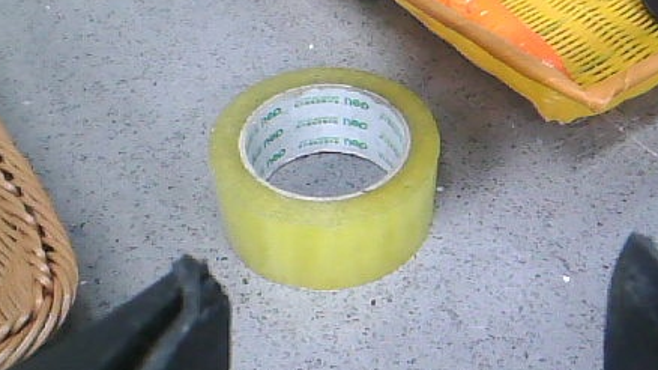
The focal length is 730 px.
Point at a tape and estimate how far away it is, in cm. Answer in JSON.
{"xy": [344, 241], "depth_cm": 32.7}
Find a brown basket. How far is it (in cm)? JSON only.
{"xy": [14, 259], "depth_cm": 29.0}
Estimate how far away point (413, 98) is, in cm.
38.0
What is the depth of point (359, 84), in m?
0.385
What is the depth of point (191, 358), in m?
0.092
